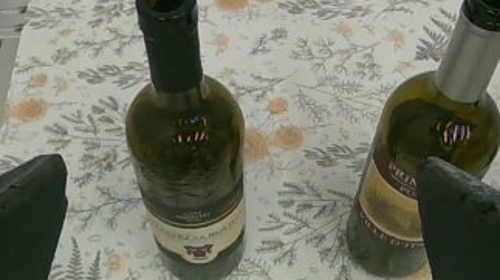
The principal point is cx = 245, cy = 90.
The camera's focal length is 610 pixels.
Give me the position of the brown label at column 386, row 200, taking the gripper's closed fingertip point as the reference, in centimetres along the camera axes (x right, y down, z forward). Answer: (9.8, 5.5, 26.2)
